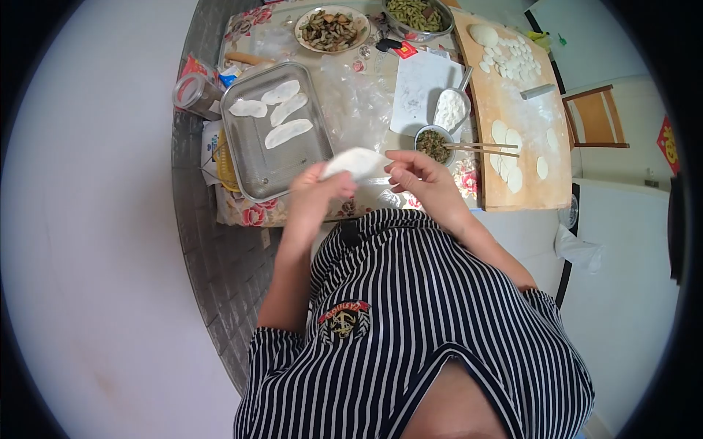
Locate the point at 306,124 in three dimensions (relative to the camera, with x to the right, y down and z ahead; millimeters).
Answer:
(-80, -229, 464)

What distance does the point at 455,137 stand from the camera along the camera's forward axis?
547 millimetres

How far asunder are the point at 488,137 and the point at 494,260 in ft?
1.439

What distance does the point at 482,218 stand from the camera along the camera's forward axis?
1.843 m

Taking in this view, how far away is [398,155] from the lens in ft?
1.011

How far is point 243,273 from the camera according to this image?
74.8cm

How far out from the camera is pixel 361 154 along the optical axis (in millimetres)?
322

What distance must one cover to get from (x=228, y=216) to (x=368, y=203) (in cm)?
39.1

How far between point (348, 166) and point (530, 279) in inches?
14.67

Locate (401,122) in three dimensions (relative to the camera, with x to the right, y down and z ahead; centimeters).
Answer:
(16.0, -28.0, 54.4)

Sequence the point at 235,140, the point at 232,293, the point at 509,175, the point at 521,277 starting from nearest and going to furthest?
1. the point at 521,277
2. the point at 235,140
3. the point at 509,175
4. the point at 232,293

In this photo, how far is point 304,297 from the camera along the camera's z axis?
341mm

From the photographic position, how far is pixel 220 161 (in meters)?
0.484

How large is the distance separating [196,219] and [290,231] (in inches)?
13.36

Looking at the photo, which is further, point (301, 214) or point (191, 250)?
point (191, 250)

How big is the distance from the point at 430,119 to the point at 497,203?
31.9 centimetres

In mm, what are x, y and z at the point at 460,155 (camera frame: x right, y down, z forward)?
(343, -207, 562)

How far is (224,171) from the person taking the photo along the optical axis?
508 mm

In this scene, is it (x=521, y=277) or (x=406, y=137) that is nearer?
(x=521, y=277)

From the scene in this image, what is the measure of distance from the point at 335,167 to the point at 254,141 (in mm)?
260

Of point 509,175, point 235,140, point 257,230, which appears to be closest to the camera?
point 235,140

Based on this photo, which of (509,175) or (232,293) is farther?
(232,293)

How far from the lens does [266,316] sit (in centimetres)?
32.1
